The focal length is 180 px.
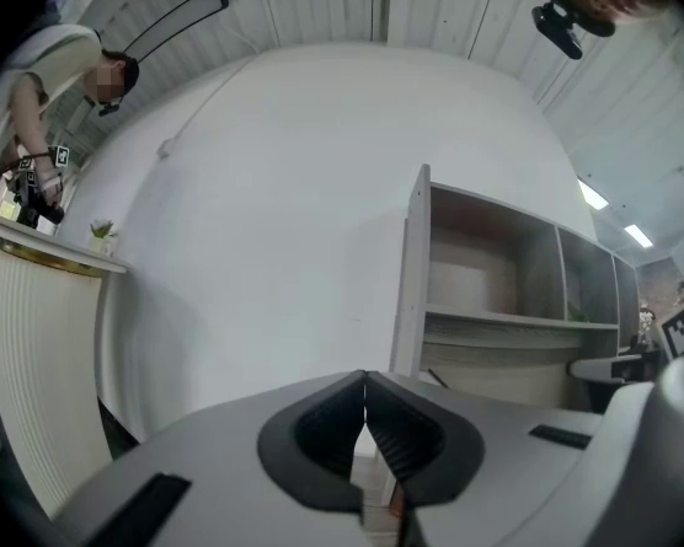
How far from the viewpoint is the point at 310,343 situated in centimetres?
38.0

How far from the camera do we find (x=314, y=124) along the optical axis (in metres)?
0.539

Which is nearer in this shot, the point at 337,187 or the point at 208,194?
the point at 337,187

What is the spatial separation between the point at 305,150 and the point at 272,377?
61.9 centimetres

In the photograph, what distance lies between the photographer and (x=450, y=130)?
0.493 metres

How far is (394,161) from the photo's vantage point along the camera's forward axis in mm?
470

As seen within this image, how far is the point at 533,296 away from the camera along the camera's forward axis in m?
0.294

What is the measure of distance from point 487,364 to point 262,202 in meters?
0.689

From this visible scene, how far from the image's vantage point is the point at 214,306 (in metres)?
0.421

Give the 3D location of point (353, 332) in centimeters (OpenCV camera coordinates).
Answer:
(2.3, 12.4, 37.7)

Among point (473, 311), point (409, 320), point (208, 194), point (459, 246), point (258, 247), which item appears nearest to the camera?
point (473, 311)

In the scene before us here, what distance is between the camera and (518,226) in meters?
0.299

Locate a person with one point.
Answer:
(51, 79)

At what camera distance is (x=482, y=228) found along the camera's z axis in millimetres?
349

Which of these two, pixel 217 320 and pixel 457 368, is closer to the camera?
pixel 457 368

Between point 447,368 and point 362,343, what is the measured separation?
0.190 metres

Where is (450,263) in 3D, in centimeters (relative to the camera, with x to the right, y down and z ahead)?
(24.6, -2.5, 38.0)

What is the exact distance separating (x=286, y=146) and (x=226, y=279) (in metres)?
0.436
